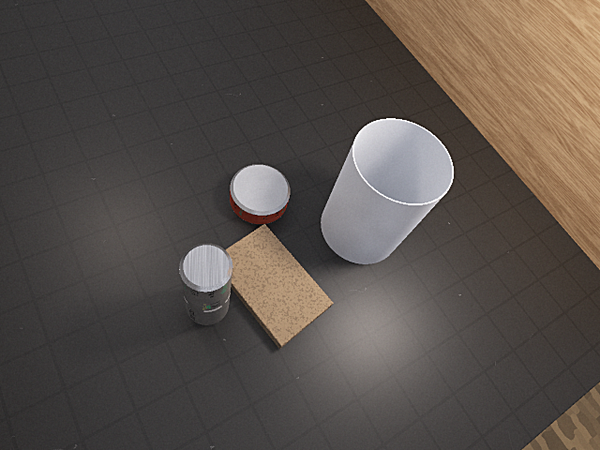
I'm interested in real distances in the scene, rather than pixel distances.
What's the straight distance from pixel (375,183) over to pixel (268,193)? approximately 16.2 centimeters
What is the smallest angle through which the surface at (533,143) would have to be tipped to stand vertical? approximately 0°
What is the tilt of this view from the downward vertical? approximately 30°
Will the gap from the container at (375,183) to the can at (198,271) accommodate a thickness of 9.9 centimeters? yep
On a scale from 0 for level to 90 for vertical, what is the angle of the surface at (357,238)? approximately 89°
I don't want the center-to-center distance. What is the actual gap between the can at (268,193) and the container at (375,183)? approximately 5.4 centimeters
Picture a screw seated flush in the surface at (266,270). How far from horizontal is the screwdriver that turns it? approximately 90°
